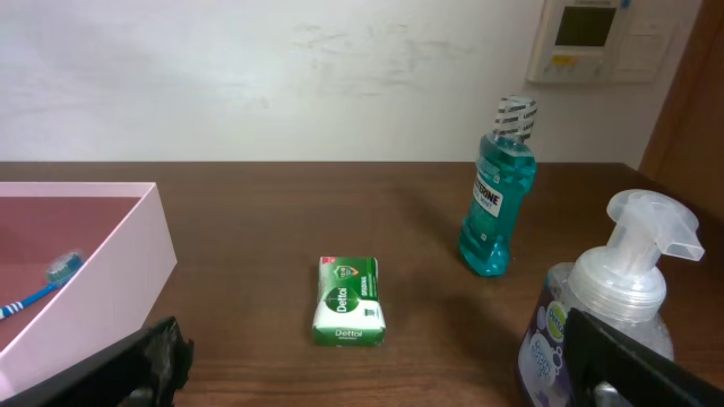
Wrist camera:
> Looking down from my wrist, is the teal mouthwash bottle at (506, 162) off to my left?
no
> Looking down from my wrist, is the pump bottle at (612, 286) off to my left?
no
> How much reach is still needed along the approach axis to get level with the teal mouthwash bottle at (506, 162)? Reply in plain English.
In the gripper's forward direction, the gap from the tips to the teal mouthwash bottle at (506, 162) measures 24.3 centimeters.
> Still short of the pump bottle at (612, 286) after the jaws advance 21 centimeters straight ahead?
no
> Find the left/right offset of the green soap packet relative to the tips of the gripper. Reply in plain English.
The side-to-side move that centers the gripper on the green soap packet is 0.9 centimeters to the left.
> Compute the depth of the green soap packet in camera coordinates. Reply in plain English.
The camera depth at the green soap packet is 28.4 centimeters.
